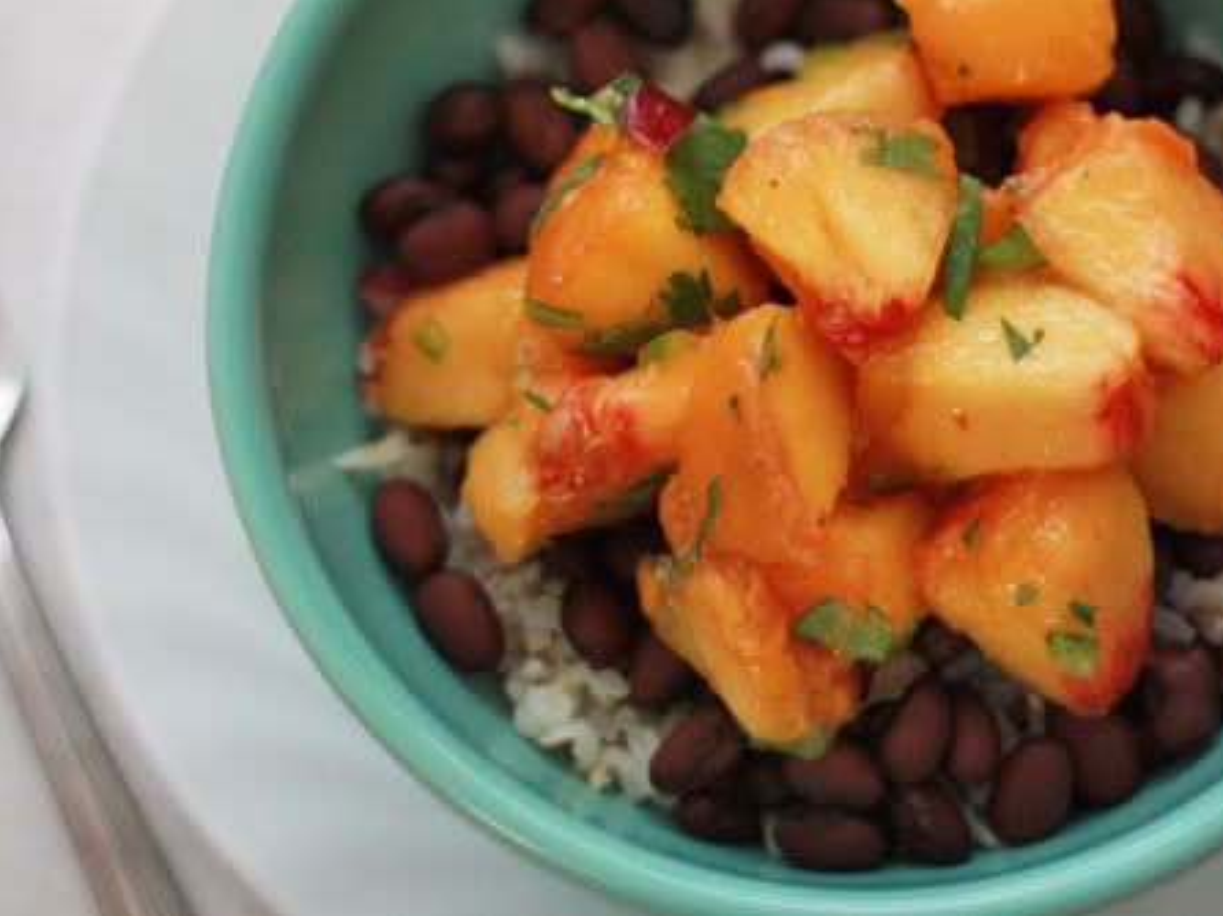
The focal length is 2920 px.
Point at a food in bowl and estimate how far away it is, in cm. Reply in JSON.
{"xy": [862, 379], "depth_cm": 29.4}
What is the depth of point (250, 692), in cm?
33.5
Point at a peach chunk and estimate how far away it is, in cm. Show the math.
Position in the image: (1007, 385)
Edges: (859, 404), (1144, 366)
Span in the image = sqrt((1144 - 859)^2 + (404 - 366)^2) = 288 px
Real span ≈ 2.9 cm
Depth = focal length * real span / span in the image = 2920 * 2.9 / 288 = 29.4 cm
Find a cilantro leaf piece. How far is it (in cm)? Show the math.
Position in the image: (961, 248)
Edges: (952, 316), (969, 174)
Span in the image = sqrt((969 - 952)^2 + (316 - 174)^2) = 143 px
Real span ≈ 1.5 cm
Depth = focal length * real span / span in the image = 2920 * 1.5 / 143 = 30.6 cm
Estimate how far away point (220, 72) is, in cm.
35.0
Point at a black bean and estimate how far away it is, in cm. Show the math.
Position in the image: (1032, 791)
Edges: (1013, 843), (1054, 739)
Span in the image = sqrt((1054 - 1013)^2 + (843 - 739)^2) = 112 px
Real span ≈ 1.2 cm
Depth = focal length * real span / span in the image = 2920 * 1.2 / 112 = 31.3 cm
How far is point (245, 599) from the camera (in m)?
0.340
